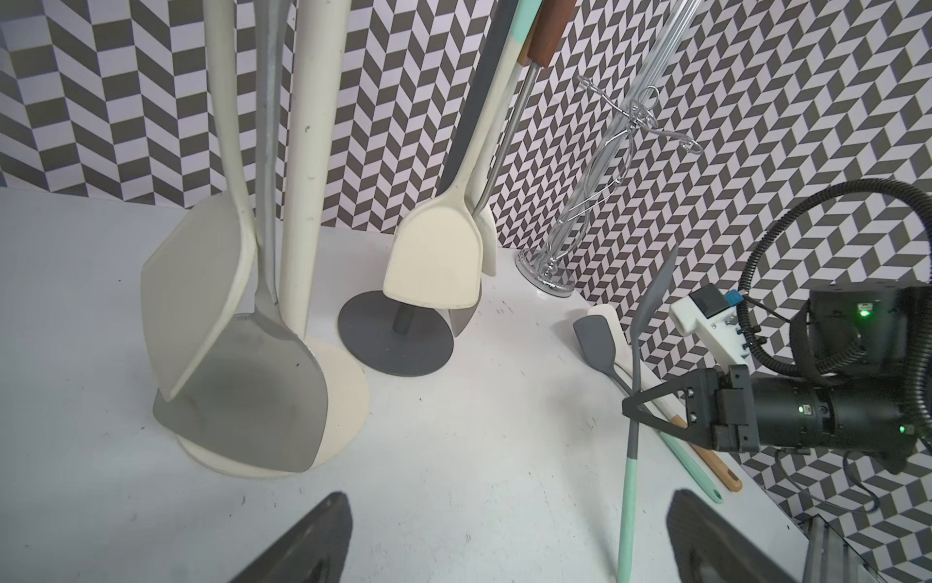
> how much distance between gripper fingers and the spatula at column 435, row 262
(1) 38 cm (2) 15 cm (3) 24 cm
(3) 24 cm
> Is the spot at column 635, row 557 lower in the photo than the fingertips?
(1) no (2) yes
(2) yes
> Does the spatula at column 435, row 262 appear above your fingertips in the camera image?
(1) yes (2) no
(1) yes
